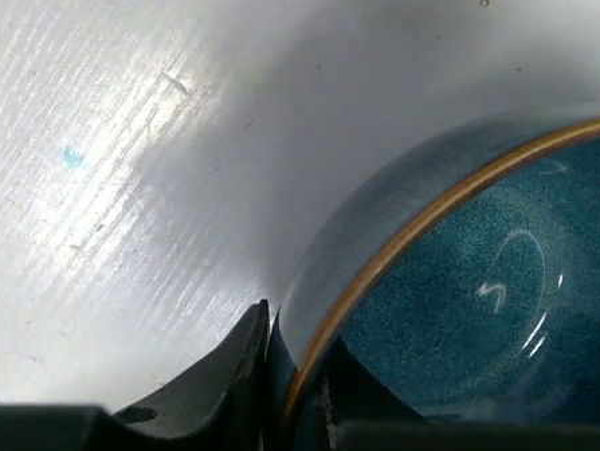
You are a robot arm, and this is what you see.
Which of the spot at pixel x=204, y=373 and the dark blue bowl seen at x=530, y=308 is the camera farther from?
The dark blue bowl seen at x=530, y=308
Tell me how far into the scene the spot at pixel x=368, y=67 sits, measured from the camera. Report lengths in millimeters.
158 millimeters
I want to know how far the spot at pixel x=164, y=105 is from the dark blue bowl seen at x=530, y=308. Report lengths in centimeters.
13.5 centimeters
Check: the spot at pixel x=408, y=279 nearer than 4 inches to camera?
No
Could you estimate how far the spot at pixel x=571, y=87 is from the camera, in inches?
6.5 inches
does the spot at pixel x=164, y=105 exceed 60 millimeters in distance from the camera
Yes
